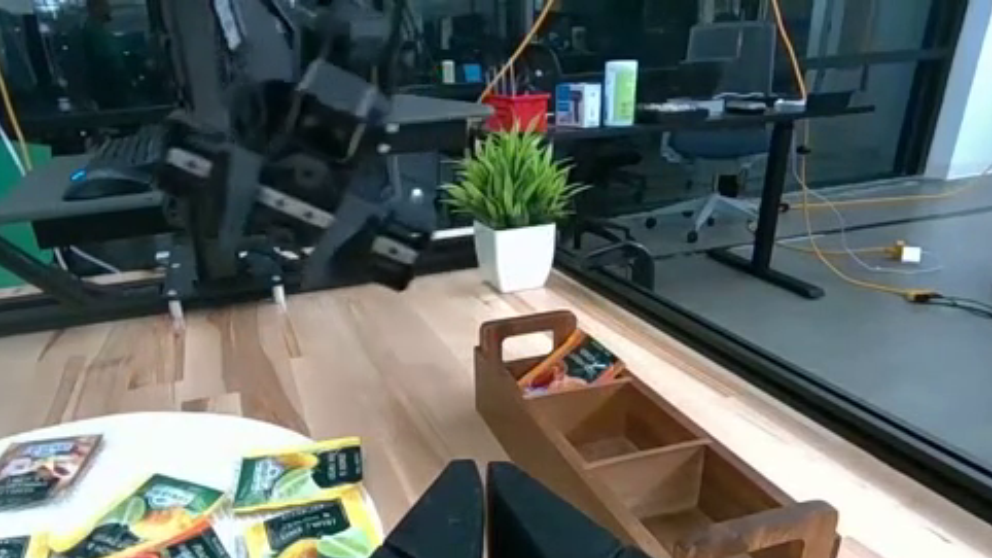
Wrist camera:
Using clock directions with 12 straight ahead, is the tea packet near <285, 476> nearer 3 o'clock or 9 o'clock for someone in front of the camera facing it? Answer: 3 o'clock
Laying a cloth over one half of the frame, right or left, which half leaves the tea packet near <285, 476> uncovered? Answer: right
